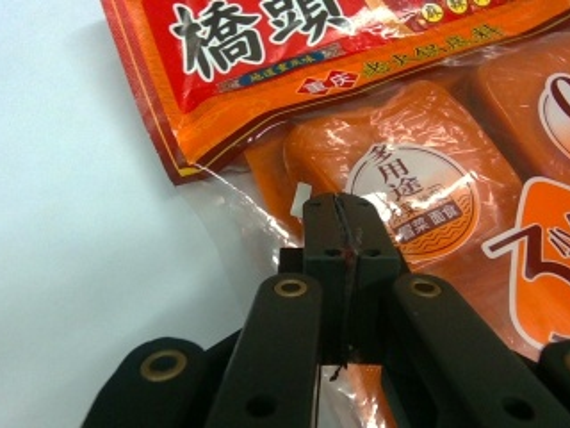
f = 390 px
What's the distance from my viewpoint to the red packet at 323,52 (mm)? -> ~123 millimeters
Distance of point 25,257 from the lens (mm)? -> ~122 millimeters
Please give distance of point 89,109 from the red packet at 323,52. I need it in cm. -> ~8.8 centimeters
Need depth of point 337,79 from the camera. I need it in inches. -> ~4.5 inches
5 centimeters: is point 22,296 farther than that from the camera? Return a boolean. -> true
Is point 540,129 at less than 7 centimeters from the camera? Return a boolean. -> false
